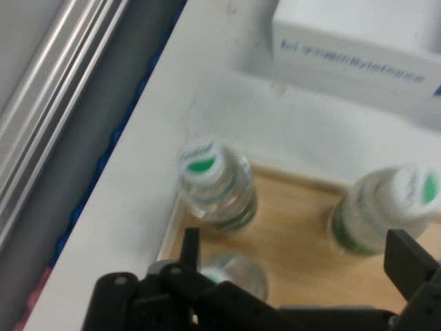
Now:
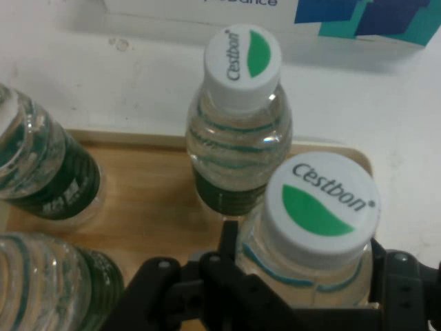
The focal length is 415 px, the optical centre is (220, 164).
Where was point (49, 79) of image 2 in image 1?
[220, 111]
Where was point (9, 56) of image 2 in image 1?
[191, 87]
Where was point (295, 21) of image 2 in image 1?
[434, 95]
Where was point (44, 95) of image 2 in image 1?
[215, 123]
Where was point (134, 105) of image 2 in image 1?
[283, 143]
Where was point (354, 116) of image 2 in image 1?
out of view
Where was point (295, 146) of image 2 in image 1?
hidden
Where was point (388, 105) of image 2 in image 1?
out of view
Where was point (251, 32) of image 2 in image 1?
[425, 173]
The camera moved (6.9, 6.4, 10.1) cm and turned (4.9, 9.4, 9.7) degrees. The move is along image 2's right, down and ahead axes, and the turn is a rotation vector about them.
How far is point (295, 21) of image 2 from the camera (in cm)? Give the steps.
Match in image 1: (434, 95)
Lens distortion: small
With the camera's turn undone = (434, 95) rotated by (-4.9, -9.4, -9.7) degrees = (342, 107)
Shift in y = 107 - 21 = 86 px
Pixels from centre = 107 - 164 = -57 px
Depth = (focal length * move down - pixels from centre * move ahead) / shift = (415 * 6.4 - (-57) * 10.1) / 86 = (2656 - (-575.7)) / 86 = 3231.7 / 86 = 37.6 cm
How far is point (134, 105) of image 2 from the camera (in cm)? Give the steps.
Match in image 1: (283, 143)
Lens distortion: small
With the camera's turn undone = (283, 143) rotated by (-4.9, -9.4, -9.7) degrees = (213, 174)
Shift in x = 213 - 134 = 79 px
Pixels from centre = 213 - 220 = -7 px
Depth = (focal length * move right - pixels from centre * move ahead) / shift = (415 * 6.9 - (-7) * 10.1) / 79 = (2863.5 - (-70.7)) / 79 = 2934.2 / 79 = 37.1 cm
